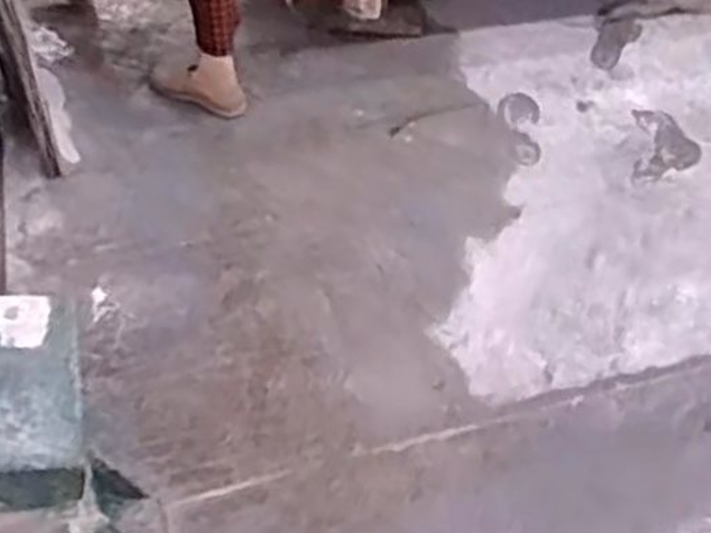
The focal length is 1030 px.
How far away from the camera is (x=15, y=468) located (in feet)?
3.68

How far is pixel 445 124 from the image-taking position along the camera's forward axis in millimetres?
1991

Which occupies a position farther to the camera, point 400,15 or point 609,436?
point 400,15

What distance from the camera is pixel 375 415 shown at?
157.9 cm

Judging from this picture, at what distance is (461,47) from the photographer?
2.13 m

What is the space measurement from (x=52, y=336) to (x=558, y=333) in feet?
2.74

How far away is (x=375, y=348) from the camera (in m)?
1.66

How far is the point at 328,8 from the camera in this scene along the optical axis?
2.22m

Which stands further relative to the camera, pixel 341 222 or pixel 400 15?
pixel 400 15

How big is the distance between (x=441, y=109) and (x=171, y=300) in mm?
673

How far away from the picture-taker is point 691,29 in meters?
2.24

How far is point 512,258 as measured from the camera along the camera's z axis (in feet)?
5.91

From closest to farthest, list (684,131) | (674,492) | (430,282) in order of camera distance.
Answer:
(674,492) → (430,282) → (684,131)

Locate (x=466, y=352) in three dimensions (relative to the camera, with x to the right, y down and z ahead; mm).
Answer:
(178, 138, 1660)

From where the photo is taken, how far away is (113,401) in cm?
156.5

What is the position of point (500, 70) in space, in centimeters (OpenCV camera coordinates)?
(29.6, -40.2, 210.6)

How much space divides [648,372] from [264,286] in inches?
25.46

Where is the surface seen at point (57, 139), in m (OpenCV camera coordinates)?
(-0.532, -0.227, 1.854)

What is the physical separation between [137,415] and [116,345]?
127 millimetres

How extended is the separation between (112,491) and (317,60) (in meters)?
1.00

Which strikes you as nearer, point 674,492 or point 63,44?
point 674,492

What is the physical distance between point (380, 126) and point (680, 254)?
60.1 centimetres

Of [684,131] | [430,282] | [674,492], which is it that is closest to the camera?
[674,492]
